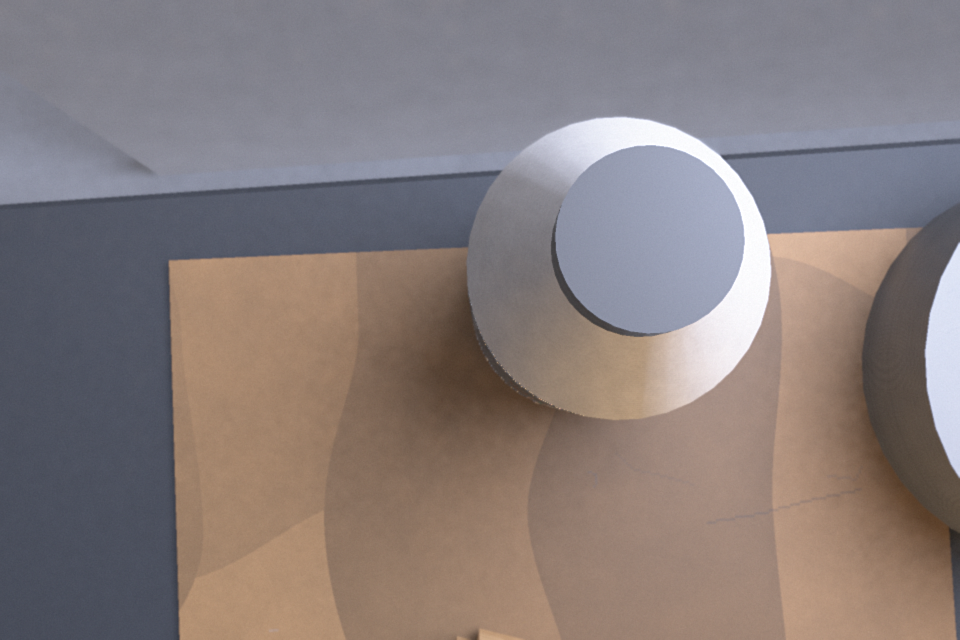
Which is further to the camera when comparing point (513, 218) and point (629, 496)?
point (629, 496)

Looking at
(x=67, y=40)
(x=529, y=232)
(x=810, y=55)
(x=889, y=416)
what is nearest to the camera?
(x=529, y=232)

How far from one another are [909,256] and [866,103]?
0.877 m

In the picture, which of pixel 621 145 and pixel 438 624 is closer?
pixel 621 145

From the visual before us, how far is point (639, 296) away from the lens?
0.617 ft

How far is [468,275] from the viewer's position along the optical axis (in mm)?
232

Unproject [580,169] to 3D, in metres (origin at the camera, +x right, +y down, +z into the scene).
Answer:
(0.018, -0.027, 0.214)

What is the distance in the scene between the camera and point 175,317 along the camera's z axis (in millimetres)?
333

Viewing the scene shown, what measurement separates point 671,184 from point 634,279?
0.64 inches

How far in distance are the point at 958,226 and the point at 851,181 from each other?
4.5cm

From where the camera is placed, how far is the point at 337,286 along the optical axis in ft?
1.095

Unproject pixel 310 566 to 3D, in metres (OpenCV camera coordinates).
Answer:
(-0.047, 0.068, 0.329)

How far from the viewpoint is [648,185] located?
0.189 meters

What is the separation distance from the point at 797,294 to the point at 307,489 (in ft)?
0.481

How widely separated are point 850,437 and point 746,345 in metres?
0.116

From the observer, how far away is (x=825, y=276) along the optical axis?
13.13 inches

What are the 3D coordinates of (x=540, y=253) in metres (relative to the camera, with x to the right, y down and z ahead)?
(0.011, -0.012, 0.210)

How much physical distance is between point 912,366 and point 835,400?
41mm

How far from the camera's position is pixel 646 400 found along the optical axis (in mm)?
225

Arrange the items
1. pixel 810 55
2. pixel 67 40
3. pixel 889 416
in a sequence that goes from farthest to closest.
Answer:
pixel 810 55 → pixel 67 40 → pixel 889 416

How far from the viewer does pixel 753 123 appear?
3.917 feet

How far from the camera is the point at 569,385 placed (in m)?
0.224

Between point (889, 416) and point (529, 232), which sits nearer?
point (529, 232)
